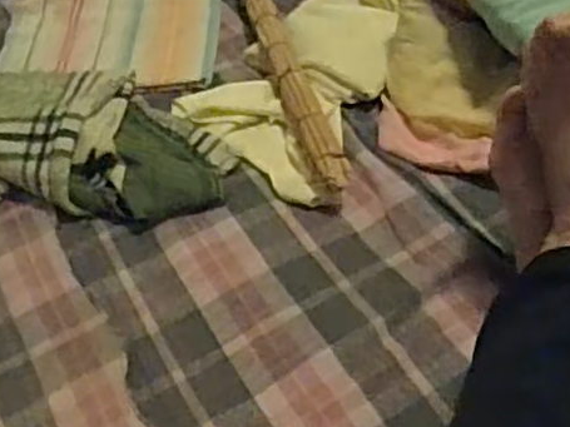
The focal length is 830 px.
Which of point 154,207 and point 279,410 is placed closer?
point 279,410

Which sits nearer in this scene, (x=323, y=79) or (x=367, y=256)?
(x=367, y=256)

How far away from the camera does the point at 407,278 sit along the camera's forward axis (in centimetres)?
71.0

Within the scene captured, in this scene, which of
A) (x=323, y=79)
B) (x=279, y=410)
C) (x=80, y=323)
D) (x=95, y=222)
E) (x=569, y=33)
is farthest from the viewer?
(x=323, y=79)

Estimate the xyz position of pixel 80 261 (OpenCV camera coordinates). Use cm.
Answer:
(-18.5, 4.3, 75.8)

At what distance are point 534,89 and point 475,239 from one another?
0.580 ft

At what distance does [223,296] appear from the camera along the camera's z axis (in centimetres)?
71.6

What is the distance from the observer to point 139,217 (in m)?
0.773

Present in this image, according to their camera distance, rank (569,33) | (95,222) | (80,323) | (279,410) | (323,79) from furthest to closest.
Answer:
(323,79)
(95,222)
(80,323)
(279,410)
(569,33)

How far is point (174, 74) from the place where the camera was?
0.942m

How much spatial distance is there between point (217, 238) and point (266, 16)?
29.9cm

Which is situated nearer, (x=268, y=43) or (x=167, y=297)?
(x=167, y=297)

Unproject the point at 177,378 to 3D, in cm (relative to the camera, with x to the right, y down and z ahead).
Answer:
(-8.5, 13.1, 66.2)

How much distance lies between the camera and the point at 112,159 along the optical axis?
79.6 centimetres

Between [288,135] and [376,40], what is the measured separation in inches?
6.65

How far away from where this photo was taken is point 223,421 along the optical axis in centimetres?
63.0

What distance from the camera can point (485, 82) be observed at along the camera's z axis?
828 mm

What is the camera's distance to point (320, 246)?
749 millimetres

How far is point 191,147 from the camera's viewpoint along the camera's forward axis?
82.7 centimetres

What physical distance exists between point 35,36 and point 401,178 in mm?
478

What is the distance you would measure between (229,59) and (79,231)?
0.963ft

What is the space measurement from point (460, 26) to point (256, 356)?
1.318ft

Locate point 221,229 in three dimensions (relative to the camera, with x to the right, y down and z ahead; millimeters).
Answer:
(-59, 15, 770)
